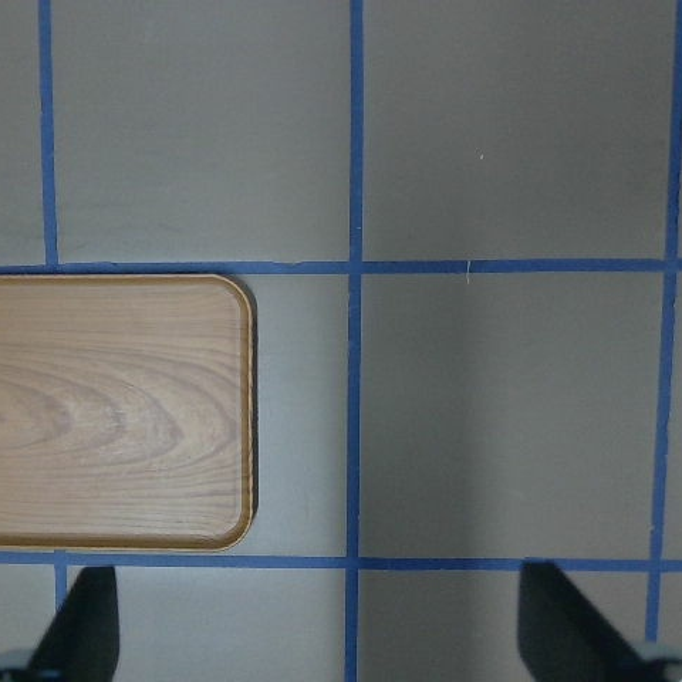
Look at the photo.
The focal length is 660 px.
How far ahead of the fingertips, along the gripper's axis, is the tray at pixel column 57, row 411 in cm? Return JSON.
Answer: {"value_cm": 37.4}
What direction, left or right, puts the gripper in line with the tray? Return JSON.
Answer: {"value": "left"}
